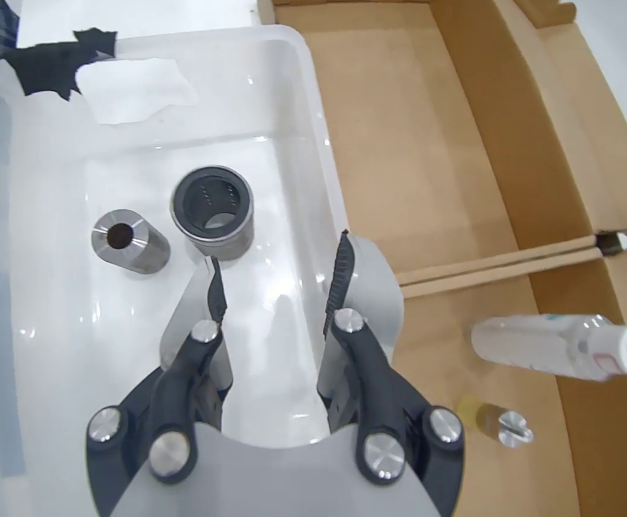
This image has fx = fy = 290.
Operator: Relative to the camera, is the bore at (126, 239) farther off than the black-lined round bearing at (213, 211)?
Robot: nope
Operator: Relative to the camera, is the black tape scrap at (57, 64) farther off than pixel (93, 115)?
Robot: nope
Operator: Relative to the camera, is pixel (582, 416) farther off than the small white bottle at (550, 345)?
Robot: yep
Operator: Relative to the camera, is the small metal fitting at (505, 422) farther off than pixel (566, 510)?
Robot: nope
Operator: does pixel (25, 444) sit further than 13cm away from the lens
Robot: yep
